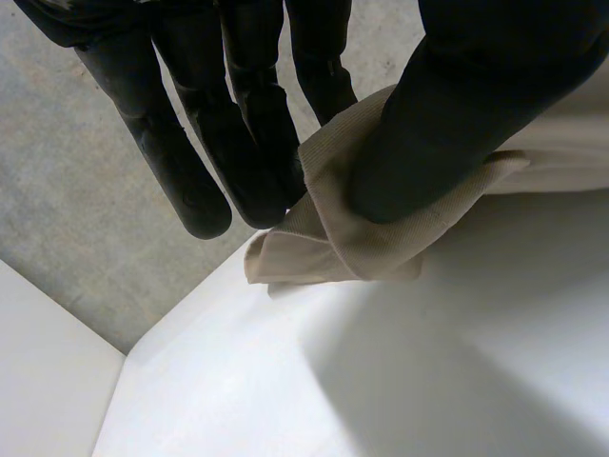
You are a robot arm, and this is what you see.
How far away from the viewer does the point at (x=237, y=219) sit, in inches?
~28.8 in
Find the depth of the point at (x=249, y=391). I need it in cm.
~32.7 cm
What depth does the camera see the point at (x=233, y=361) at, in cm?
~39.0 cm
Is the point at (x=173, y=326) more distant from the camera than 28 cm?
Yes
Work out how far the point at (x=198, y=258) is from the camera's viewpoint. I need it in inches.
~28.6 in
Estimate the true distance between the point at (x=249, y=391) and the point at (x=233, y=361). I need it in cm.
~6.8 cm
